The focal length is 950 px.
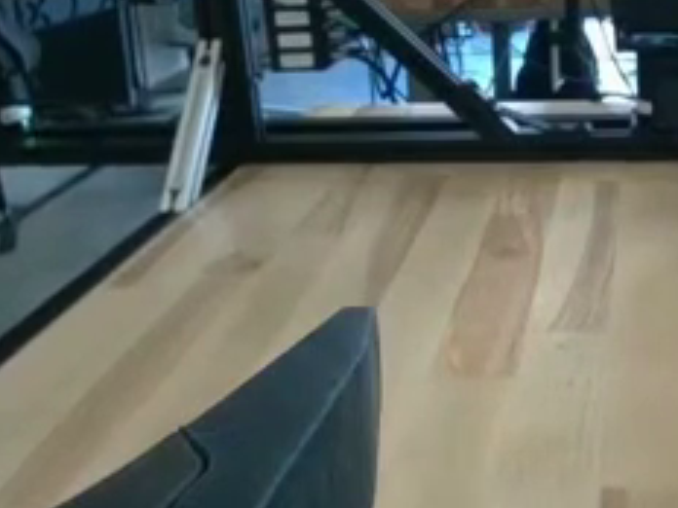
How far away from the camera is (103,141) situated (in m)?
0.89

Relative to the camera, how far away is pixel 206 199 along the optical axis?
76.3cm

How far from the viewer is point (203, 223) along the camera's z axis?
0.71 m

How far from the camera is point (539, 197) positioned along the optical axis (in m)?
0.68

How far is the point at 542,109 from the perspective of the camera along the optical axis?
2.677ft

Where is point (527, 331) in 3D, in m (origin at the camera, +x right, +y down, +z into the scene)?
(0.101, 0.041, 0.500)

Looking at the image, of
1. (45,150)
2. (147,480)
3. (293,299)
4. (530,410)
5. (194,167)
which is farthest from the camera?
(45,150)

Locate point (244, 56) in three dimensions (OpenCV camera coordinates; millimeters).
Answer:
(-76, -165, 800)

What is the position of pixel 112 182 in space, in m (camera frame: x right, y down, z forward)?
(-0.186, -0.062, 0.834)

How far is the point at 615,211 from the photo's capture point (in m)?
0.64

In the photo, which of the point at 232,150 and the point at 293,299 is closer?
the point at 293,299

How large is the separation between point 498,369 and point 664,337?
0.292ft

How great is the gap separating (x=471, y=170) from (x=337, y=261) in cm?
18.8

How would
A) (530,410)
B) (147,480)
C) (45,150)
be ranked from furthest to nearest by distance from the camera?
(45,150) > (530,410) > (147,480)

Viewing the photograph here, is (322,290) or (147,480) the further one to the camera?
(322,290)

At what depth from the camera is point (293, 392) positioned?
8.4 cm

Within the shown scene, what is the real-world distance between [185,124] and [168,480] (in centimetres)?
72.1

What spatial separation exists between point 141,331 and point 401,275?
15.3 centimetres

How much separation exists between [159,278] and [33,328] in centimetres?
8.2

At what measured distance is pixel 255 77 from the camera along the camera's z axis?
0.82 metres

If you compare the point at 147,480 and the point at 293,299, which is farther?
the point at 293,299

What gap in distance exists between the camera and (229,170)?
82.3 cm

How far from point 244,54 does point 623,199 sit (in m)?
0.34
